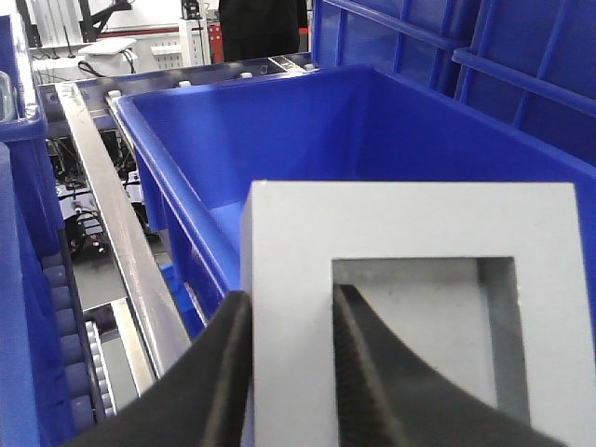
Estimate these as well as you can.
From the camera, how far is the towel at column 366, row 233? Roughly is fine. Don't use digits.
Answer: Not found
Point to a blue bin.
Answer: column 306, row 129
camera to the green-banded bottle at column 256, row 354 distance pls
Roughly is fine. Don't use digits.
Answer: Green-banded bottle not found
